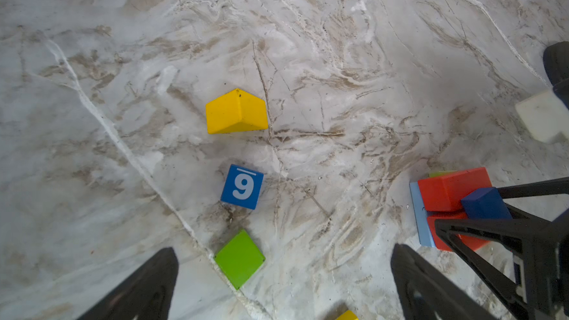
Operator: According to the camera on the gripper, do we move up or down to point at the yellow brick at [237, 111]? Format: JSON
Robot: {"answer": "up"}
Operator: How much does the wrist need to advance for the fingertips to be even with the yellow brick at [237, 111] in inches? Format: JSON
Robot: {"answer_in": 4.6}
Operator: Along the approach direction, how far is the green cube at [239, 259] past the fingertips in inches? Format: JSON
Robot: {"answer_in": 2.0}
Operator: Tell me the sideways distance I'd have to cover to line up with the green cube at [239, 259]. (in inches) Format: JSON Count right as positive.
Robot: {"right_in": -1.4}
